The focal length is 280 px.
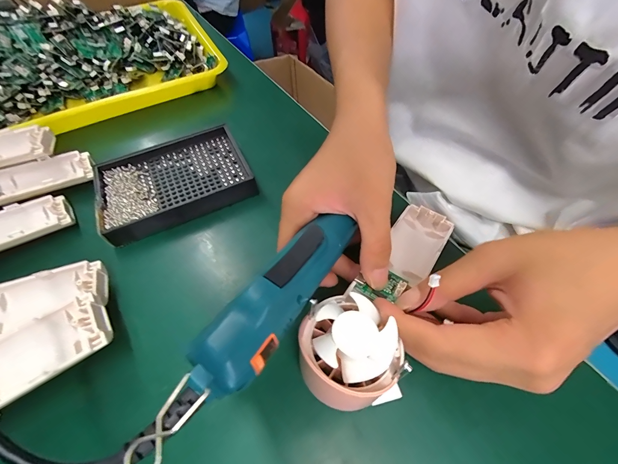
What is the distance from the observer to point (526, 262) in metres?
0.148

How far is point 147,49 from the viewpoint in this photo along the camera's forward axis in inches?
15.29

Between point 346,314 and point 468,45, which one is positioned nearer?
point 346,314

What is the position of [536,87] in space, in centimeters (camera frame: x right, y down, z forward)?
(17.5, -11.2, 21.8)

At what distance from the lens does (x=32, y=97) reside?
1.101 ft

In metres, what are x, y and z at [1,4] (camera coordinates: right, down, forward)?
(-0.542, -0.402, 0.498)

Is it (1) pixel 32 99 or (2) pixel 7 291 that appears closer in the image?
(2) pixel 7 291

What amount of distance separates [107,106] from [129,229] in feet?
0.580

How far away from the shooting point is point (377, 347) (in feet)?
0.520

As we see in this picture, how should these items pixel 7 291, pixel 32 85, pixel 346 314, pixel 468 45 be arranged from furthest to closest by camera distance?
pixel 32 85 → pixel 468 45 → pixel 7 291 → pixel 346 314

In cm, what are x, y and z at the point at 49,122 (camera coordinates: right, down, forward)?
(-27.8, -11.7, 30.2)

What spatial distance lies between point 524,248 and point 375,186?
0.091m

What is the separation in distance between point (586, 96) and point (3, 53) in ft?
1.901

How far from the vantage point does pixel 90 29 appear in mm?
367

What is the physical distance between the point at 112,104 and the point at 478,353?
411 mm

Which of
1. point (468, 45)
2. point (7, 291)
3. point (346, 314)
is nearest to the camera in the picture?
point (346, 314)

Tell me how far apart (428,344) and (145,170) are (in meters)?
0.290

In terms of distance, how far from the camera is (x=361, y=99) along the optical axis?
209 mm

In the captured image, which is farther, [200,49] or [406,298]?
[200,49]

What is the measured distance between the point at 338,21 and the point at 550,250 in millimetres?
267

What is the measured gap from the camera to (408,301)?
0.617ft

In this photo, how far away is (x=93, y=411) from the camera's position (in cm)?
19.5

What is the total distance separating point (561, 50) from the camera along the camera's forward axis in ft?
0.596
